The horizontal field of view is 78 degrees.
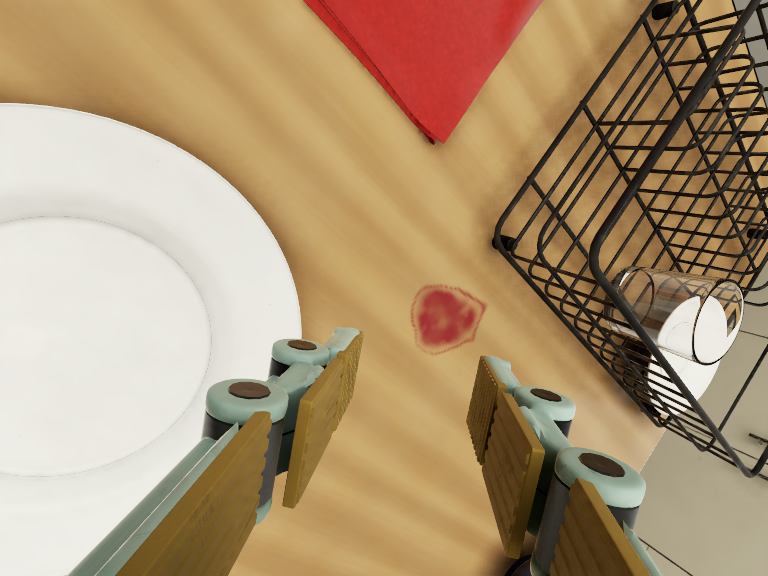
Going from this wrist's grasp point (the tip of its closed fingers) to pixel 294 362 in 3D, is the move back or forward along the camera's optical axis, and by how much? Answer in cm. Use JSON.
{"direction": "back", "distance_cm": 3.1}

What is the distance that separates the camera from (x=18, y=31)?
0.24 m

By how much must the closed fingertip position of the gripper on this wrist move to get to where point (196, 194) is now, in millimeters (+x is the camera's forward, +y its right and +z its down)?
(82, -122, -98)

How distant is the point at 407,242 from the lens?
0.38 m

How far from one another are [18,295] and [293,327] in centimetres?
15.4

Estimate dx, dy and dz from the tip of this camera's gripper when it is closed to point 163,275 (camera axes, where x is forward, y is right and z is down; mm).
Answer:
(99, -149, -51)

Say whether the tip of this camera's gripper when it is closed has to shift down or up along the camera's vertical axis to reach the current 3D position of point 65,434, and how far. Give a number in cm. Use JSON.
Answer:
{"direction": "down", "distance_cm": 4.5}

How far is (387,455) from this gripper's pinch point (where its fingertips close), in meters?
0.25

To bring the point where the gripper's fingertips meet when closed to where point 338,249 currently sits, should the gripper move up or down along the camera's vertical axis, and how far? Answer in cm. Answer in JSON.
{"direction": "up", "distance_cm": 7.2}

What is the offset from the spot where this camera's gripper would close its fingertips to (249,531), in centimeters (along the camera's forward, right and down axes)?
(-7.9, -4.5, 1.6)

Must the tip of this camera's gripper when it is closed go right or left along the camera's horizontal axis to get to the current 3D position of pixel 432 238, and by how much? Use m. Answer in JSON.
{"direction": "right", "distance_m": 0.028}

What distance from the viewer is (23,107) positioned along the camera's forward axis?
0.23 m

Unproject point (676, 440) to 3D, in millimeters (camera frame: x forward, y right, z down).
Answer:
(1476, 908, 473)

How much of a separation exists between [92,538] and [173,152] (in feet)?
0.78

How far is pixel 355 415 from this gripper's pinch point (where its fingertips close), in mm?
212

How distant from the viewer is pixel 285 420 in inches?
5.51

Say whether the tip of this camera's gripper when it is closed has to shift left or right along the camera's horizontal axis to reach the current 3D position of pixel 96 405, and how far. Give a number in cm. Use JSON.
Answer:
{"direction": "left", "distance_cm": 18.9}

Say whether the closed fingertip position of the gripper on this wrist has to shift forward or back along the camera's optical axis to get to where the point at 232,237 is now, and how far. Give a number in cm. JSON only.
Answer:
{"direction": "forward", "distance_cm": 9.8}

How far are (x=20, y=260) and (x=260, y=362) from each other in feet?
0.48

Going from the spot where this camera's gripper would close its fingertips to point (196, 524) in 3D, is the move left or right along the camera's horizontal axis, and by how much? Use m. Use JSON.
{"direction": "left", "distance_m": 0.043}
